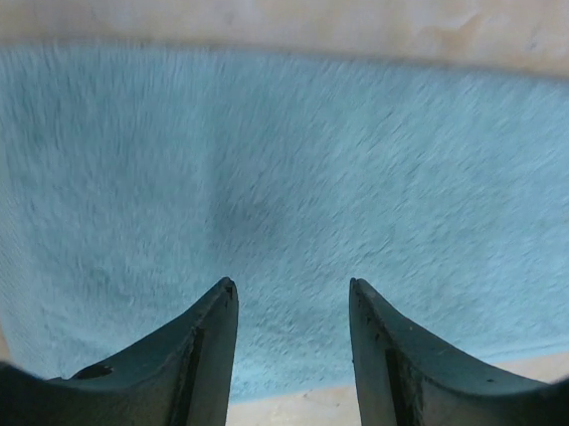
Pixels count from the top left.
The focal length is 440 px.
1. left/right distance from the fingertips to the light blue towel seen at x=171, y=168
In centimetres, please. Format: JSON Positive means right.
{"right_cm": -5}
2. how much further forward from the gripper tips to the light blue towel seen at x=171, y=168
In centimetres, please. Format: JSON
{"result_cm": 5}
